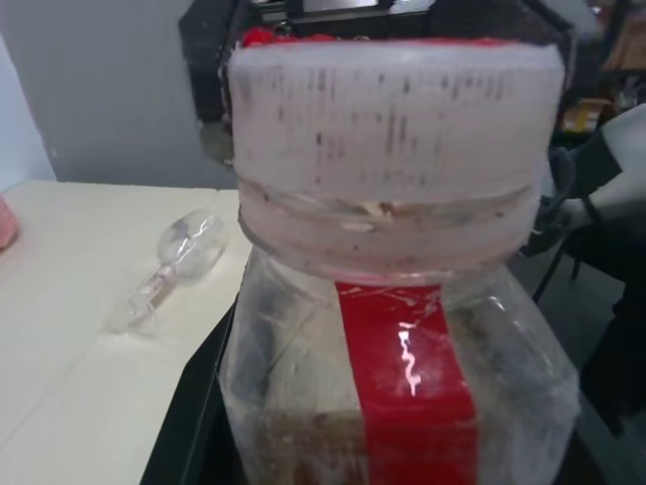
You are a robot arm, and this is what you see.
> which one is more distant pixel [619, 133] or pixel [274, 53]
Pixel [619, 133] sits farther back.
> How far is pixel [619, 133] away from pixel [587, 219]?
It's about 6.0 cm.
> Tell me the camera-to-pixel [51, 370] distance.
33.6 cm from the camera.
